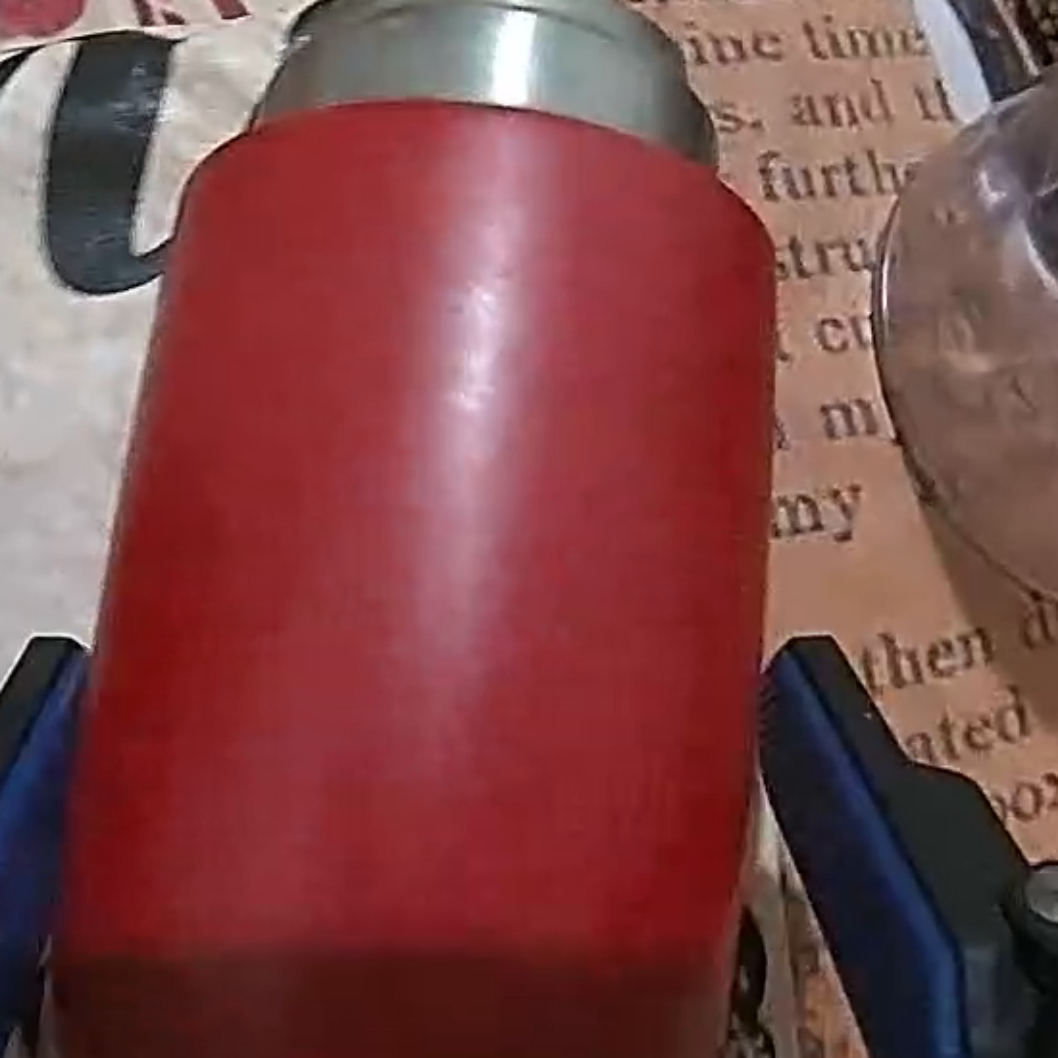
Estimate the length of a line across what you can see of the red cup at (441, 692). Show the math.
Physical size ≈ 5.3 cm
Opposite edges: (94, 651), (757, 731)
Size in the image = √((757 − 94)² + (731 − 651)²) = 668 px
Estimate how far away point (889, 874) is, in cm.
7.8
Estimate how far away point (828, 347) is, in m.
0.149
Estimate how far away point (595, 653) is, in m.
0.080
